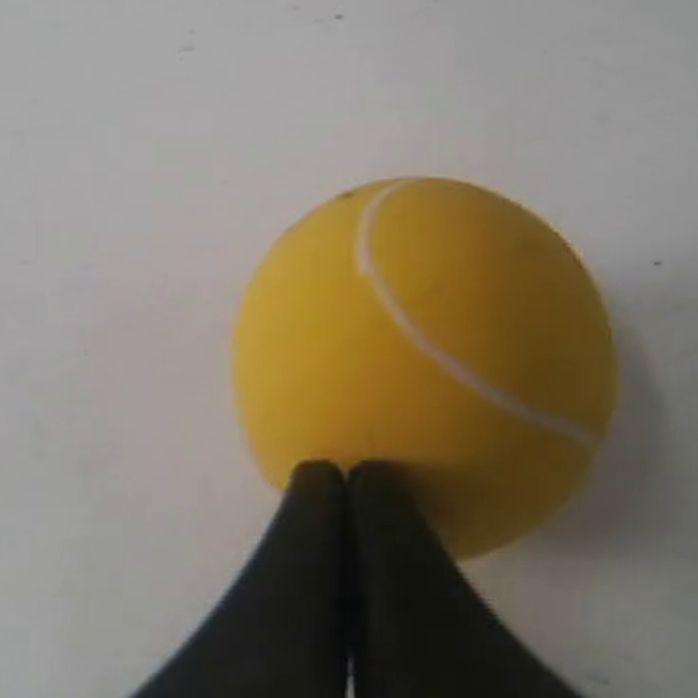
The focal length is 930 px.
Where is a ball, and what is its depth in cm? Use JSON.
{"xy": [421, 328], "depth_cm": 11.6}
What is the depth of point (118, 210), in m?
0.196
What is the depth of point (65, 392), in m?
0.175
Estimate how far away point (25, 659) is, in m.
0.151
